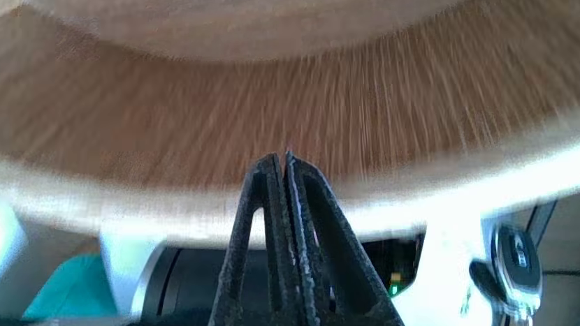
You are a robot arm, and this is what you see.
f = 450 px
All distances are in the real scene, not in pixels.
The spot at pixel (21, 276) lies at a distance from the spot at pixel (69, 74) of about 106.9 centimetres.
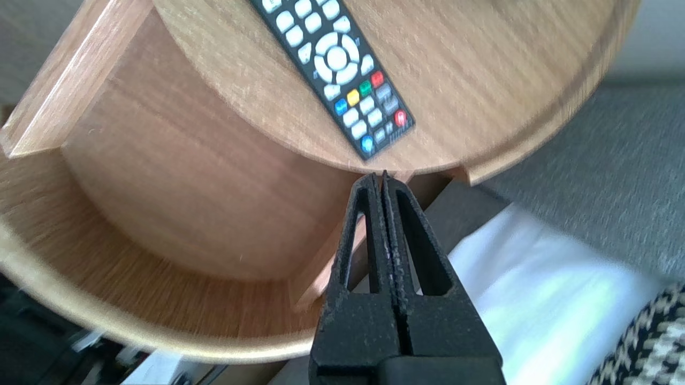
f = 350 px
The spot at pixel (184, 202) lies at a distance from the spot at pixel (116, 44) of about 15.0 centimetres.
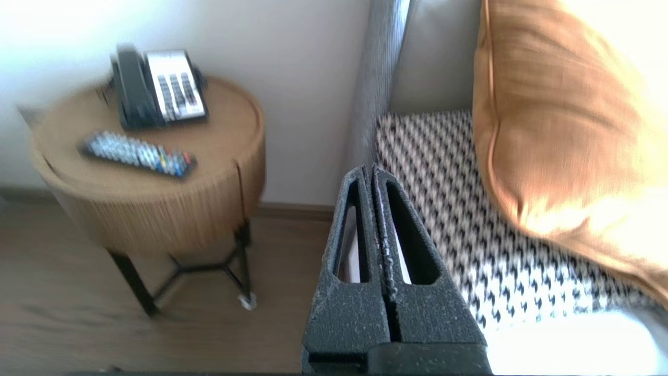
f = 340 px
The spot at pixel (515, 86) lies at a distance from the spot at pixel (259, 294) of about 94.7 centimetres.
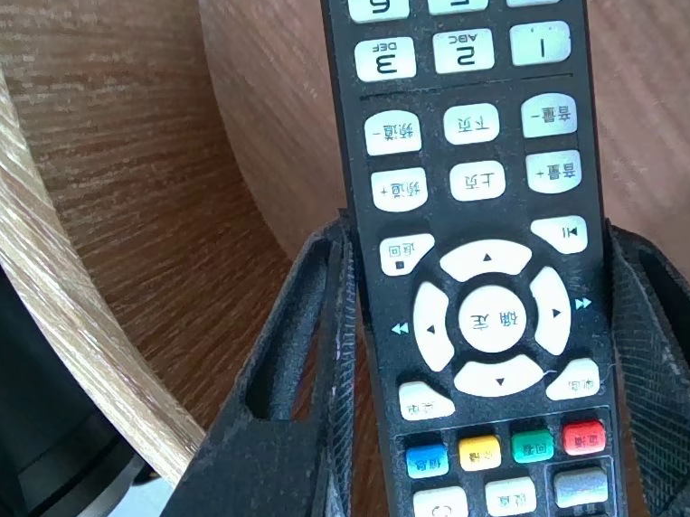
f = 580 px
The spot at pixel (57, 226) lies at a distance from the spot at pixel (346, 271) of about 7.9 centimetres.
